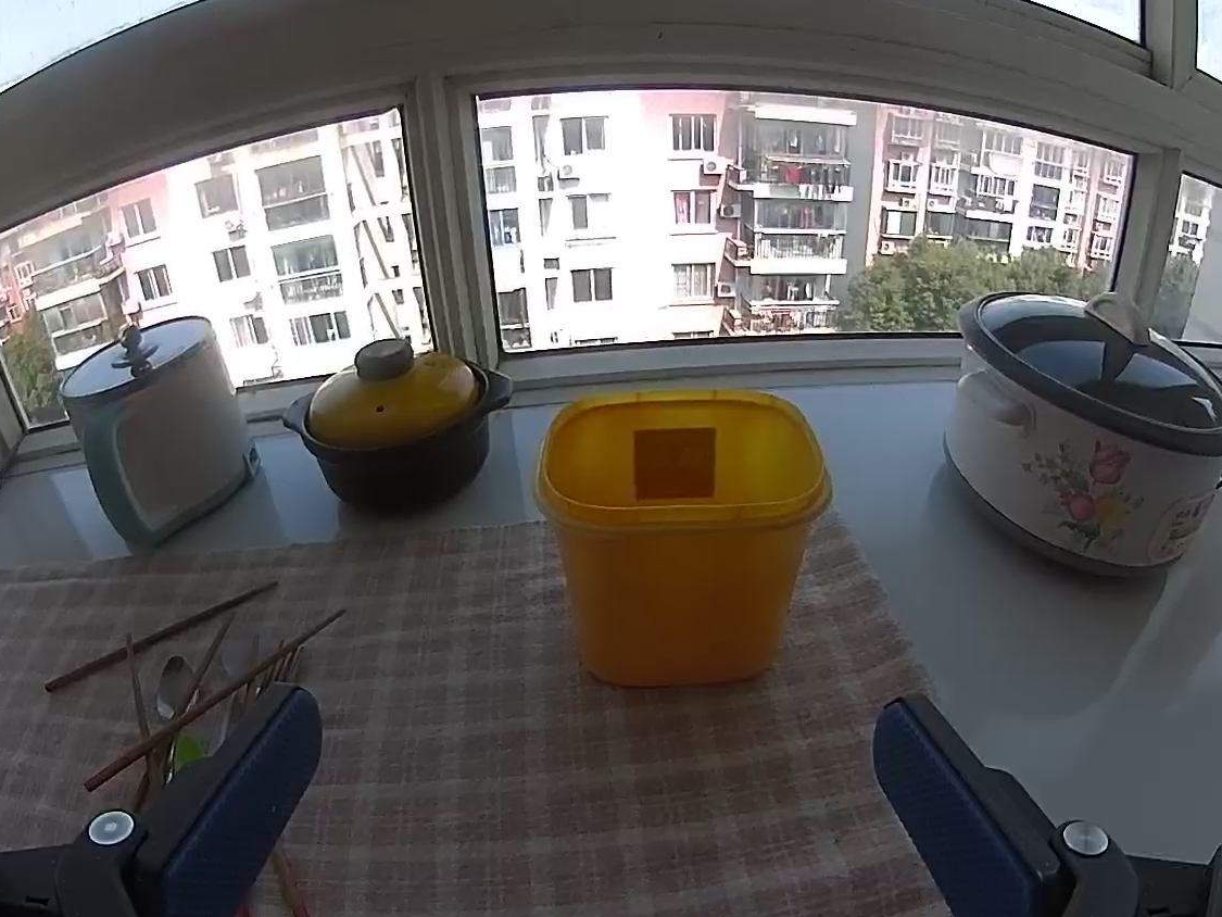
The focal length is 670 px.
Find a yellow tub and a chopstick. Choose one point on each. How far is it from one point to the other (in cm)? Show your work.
Yellow tub: pixel (650, 604), depth ≈ 33.5 cm
Chopstick: pixel (166, 732), depth ≈ 33.5 cm
Gap in the image plane ≈ 30.7 cm
Depth gap = 33.5 - 33.5 = 0.0 cm
Total distance = √(gap in the image plane² + depth gap²) = √(30.7² + 0.0²) = 30.7 cm
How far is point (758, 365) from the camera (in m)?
0.706
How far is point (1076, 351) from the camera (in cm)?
40.2
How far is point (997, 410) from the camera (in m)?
0.407
